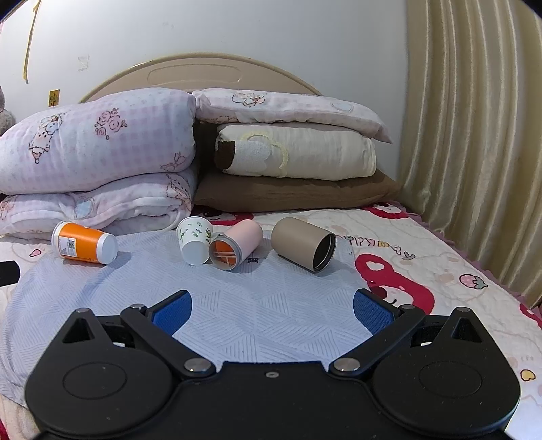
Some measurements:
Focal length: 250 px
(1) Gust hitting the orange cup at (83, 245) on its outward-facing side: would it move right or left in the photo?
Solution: right
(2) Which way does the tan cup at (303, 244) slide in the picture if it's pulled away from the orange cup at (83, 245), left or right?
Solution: right
